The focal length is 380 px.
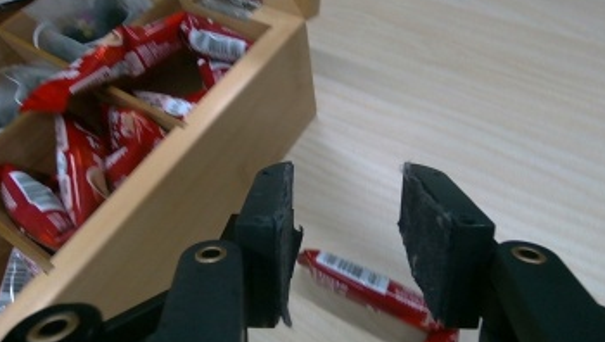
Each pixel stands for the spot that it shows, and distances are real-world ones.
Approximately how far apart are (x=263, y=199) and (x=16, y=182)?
0.142 meters

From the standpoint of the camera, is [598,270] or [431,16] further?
[431,16]

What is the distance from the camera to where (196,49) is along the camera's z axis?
0.652 ft

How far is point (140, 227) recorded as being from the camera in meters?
0.147

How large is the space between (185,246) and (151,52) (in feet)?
0.325

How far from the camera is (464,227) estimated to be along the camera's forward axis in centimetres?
7.0

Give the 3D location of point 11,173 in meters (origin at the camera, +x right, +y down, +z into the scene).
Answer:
(-0.127, 0.001, 0.167)

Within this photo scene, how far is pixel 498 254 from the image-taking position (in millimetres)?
69

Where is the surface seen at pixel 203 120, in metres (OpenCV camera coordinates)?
(-0.041, -0.021, 0.157)

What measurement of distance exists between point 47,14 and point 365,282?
0.224 m

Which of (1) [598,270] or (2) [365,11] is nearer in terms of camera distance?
(1) [598,270]

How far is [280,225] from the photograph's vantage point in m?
0.072

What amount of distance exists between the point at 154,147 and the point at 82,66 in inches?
1.86

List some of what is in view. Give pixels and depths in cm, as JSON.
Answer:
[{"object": "red packet", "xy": [356, 280], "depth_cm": 16.7}]

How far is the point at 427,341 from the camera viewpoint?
15.5 centimetres

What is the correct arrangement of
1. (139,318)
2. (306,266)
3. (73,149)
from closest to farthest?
(139,318) → (73,149) → (306,266)

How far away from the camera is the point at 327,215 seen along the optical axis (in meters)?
0.210

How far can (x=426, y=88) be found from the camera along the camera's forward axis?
249mm
